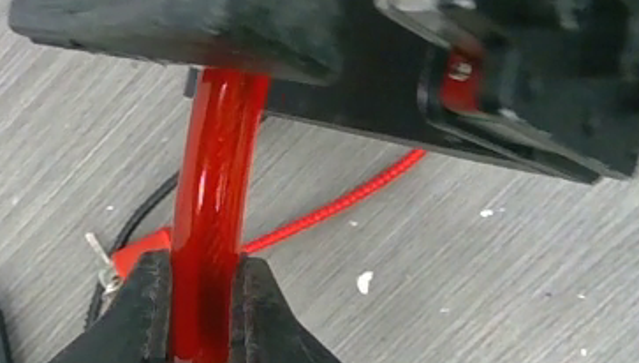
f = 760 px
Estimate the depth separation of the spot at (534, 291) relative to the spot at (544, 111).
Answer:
264 millimeters.
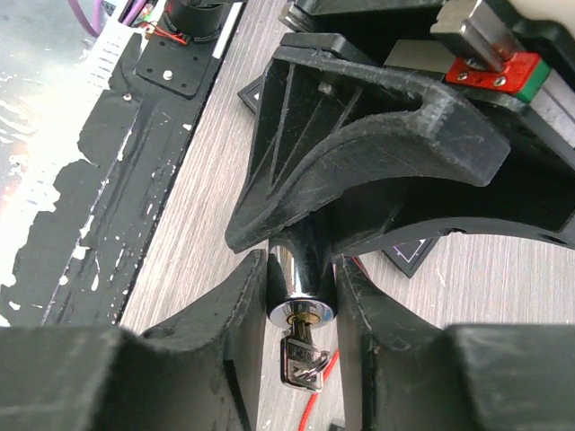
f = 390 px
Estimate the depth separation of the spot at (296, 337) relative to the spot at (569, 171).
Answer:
41 millimeters.
